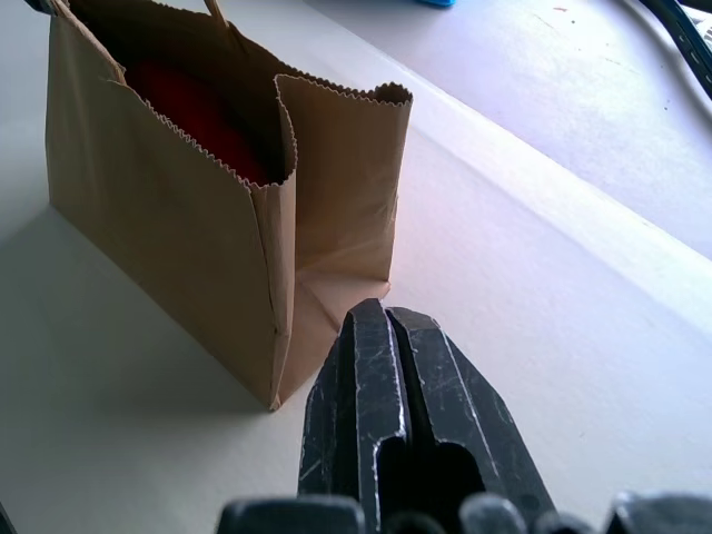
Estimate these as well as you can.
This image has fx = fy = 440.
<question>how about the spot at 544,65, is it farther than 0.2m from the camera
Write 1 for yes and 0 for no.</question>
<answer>1</answer>
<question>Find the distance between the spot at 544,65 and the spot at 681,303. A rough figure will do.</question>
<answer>~0.23m</answer>
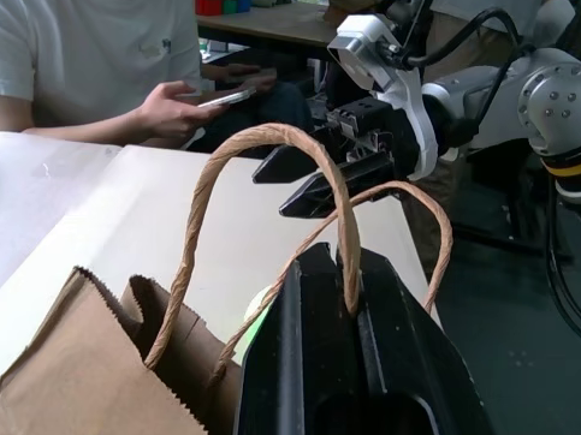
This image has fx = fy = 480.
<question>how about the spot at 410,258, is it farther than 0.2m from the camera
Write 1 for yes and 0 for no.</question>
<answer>1</answer>
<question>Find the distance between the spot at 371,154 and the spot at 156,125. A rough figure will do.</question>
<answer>~0.54m</answer>
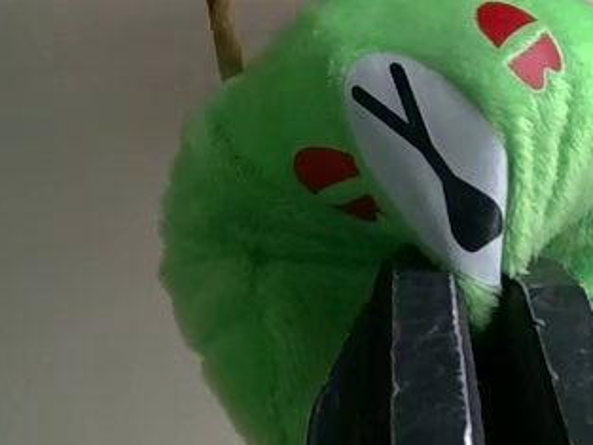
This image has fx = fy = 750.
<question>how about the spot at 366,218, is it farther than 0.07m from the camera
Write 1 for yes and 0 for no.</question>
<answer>1</answer>
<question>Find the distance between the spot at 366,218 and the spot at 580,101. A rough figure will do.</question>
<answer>~0.03m</answer>
